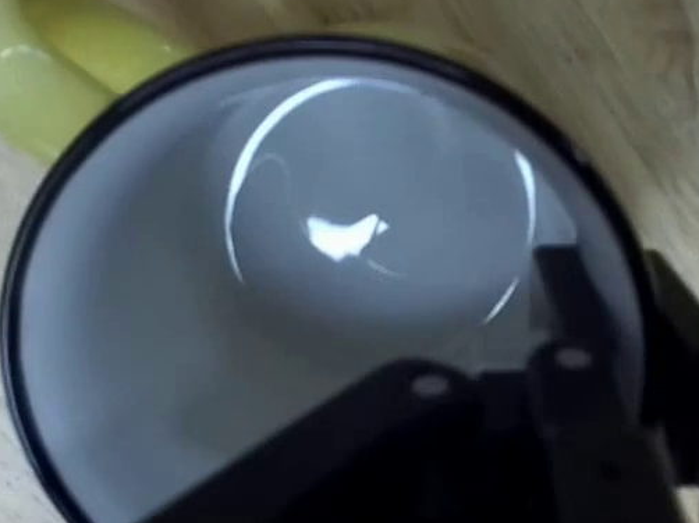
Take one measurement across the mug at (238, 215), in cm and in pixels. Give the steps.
Real size ≈ 8.9 cm
Endpoints: (7, 273), (561, 136)
Apparent size = √((561 − 7)² + (273 − 136)²) = 571 px
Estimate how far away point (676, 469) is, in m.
0.141
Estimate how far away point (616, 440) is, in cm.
10.2
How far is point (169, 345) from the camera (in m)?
0.190
